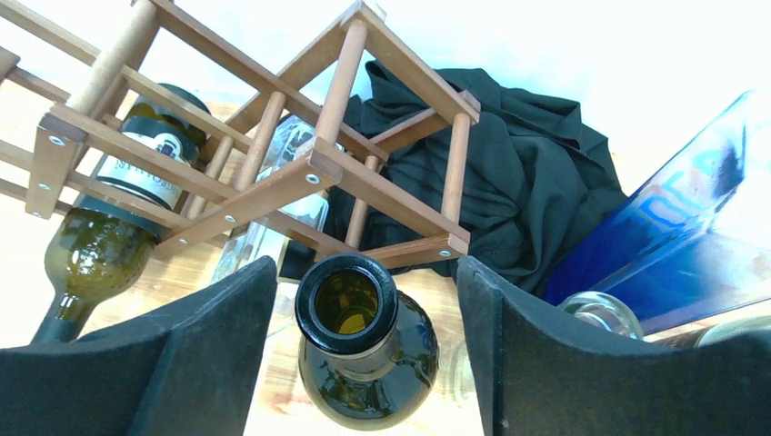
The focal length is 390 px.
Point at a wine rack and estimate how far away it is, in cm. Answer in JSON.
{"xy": [78, 124], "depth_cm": 21.4}
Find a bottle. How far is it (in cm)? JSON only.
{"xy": [367, 359], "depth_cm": 11.7}
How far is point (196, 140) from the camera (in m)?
0.41
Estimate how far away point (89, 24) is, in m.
0.49
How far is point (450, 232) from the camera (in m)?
0.25
